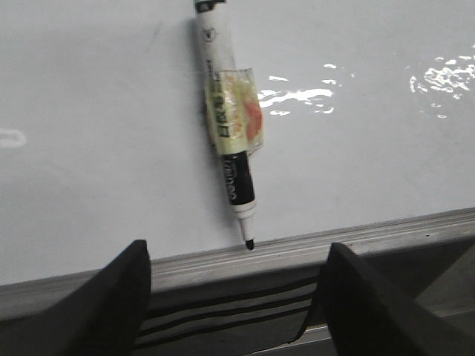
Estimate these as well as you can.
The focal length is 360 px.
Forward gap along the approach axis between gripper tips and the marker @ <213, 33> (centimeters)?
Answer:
8.4
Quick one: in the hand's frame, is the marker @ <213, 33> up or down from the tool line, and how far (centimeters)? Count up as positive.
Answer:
6.9
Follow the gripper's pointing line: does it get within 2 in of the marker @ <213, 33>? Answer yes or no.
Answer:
no
